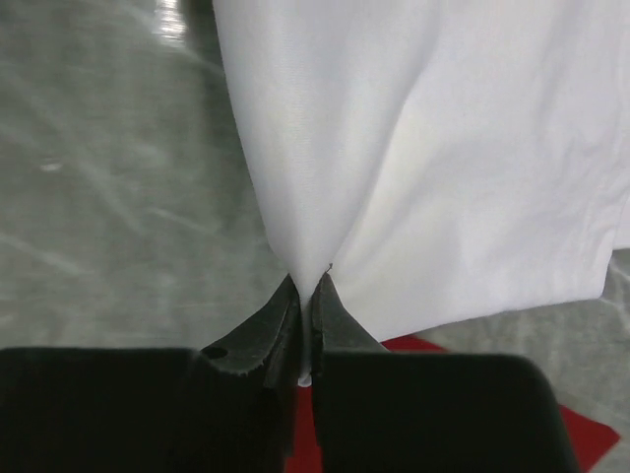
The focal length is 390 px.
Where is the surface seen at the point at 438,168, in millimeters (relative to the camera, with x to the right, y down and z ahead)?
(59, -34, 198)

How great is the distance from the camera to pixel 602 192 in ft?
0.720

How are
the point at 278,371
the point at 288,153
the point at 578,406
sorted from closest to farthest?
the point at 278,371
the point at 288,153
the point at 578,406

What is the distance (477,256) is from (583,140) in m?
0.085

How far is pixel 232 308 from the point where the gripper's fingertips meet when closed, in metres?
0.086

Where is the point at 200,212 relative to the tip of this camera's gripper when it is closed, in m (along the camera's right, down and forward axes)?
(-0.058, -0.030, 0.052)

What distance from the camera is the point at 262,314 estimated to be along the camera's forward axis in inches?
3.96

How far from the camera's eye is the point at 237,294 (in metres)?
0.216

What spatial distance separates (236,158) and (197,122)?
0.082 ft

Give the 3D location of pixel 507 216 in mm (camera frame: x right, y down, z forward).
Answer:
(103, -10, 214)

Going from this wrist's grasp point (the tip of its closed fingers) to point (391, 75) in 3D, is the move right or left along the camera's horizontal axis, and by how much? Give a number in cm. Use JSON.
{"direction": "right", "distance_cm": 3.6}

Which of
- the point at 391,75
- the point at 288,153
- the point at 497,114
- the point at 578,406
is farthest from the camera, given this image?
the point at 578,406

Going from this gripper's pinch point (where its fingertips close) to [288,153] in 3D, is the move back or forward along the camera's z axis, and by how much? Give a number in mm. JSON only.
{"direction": "back", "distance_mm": 22}

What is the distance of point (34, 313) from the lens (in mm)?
205

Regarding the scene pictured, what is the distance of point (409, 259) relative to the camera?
0.674 feet

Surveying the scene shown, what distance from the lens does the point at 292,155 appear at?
127 millimetres

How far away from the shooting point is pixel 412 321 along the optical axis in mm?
214

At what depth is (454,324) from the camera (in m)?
0.239

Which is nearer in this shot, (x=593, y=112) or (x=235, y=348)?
(x=235, y=348)

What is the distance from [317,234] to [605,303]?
0.225 m

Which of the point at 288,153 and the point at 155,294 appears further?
the point at 155,294

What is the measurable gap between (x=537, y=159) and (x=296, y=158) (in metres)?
0.148

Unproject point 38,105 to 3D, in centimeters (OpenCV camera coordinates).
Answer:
(-13.3, -6.0, 17.9)

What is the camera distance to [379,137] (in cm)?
17.9

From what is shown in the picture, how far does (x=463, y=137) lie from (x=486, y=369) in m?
0.184

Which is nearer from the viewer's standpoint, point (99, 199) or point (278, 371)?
point (278, 371)

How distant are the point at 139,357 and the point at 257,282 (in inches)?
7.23
